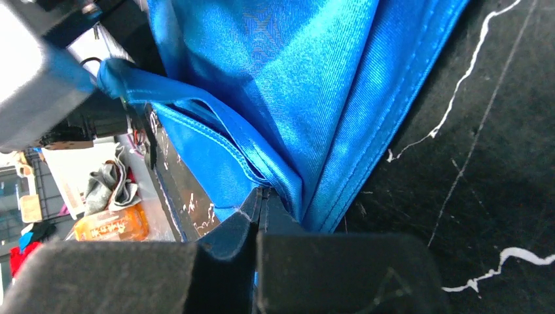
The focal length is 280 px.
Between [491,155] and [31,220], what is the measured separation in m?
2.77

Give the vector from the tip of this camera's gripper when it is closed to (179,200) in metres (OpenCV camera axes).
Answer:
(-0.117, 0.034, 0.209)

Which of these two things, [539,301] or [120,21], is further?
[120,21]

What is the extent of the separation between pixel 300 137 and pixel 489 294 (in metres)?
0.08

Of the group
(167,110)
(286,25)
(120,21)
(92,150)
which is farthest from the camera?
(92,150)

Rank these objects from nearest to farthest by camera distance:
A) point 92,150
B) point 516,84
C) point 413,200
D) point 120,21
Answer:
point 516,84
point 413,200
point 120,21
point 92,150

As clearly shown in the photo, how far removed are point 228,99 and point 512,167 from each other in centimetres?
13.2

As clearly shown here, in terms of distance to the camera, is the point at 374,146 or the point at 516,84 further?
the point at 374,146

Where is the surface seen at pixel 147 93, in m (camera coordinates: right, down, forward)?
(-0.084, -0.043, 0.182)

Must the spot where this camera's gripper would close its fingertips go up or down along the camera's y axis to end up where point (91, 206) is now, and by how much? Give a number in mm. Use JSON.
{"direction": "down", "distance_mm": 96}

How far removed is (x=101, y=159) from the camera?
70.4 centimetres

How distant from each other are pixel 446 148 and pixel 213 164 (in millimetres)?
143

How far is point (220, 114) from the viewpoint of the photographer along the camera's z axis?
150mm

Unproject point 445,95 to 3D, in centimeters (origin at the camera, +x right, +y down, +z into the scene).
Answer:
(4.4, -1.7, 7.4)

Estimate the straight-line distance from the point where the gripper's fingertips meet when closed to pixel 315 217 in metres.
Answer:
0.04

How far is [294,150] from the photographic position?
0.13 meters

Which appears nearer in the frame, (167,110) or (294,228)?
(294,228)

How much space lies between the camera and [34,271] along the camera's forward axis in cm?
3.1

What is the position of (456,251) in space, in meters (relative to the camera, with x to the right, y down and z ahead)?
(0.052, 0.027, 0.081)

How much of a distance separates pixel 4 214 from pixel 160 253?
3.31 m

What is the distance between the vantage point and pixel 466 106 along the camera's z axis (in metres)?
0.07

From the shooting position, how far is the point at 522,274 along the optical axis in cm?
6.9

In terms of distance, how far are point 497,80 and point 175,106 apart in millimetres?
177

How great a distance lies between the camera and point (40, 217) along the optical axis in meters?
2.08

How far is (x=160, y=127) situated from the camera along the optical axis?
34.8cm

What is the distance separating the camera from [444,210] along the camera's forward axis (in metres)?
0.08

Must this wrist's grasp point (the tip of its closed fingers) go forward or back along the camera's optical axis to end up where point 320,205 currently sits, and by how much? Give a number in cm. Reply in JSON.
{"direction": "back", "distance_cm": 2.8}
